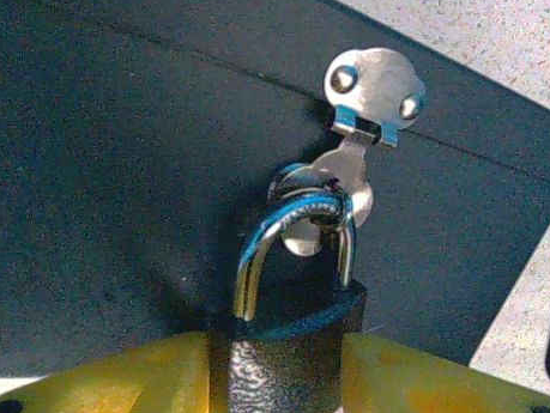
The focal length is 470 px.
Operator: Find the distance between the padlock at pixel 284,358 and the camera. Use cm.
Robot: 8.1 cm.
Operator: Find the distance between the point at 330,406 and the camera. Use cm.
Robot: 9.0 cm.
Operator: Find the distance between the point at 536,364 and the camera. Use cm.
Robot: 44.2 cm.
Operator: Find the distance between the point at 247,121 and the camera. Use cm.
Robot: 8.9 cm.
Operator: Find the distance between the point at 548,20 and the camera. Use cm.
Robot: 27.4 cm.
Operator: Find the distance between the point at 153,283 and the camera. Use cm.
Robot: 9.5 cm.
